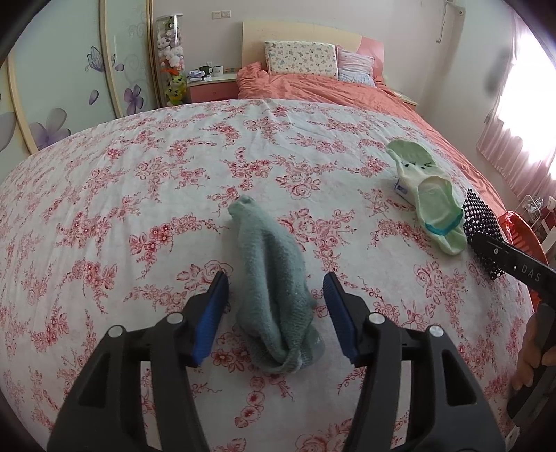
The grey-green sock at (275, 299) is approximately 4 cm in width.
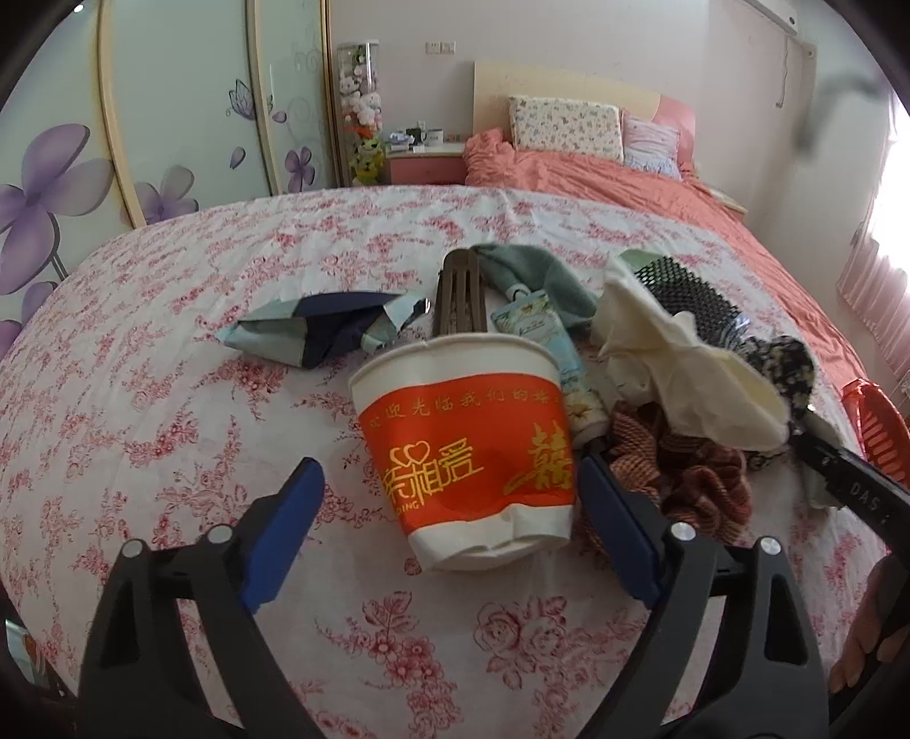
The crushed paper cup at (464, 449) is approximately 7 cm in width.
